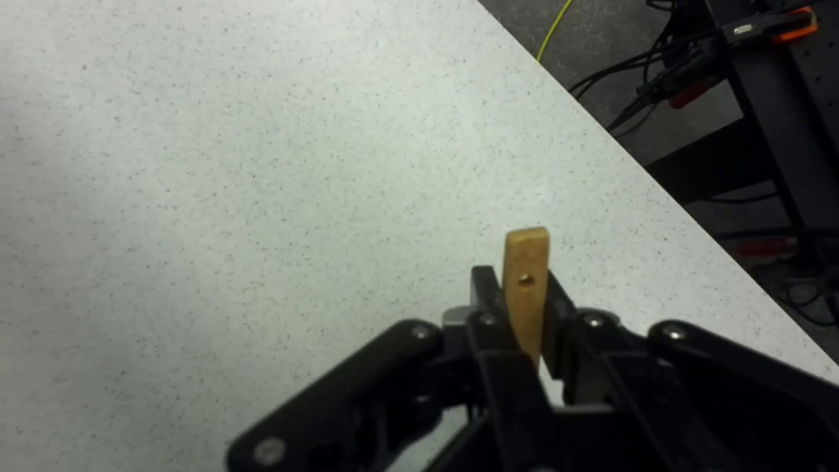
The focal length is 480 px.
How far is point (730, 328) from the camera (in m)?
0.301
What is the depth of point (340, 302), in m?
0.296
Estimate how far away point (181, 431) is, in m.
0.285
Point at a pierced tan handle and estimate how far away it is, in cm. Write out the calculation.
Location: (528, 241)
Edge pixels: (505, 296), (545, 298)
Apparent size = sqrt((545 - 505)^2 + (298 - 296)^2) = 40 px
Real size ≈ 1.2 cm
Distance = focal length * real size / apparent size = 480 * 1.2 / 40 = 14.4 cm
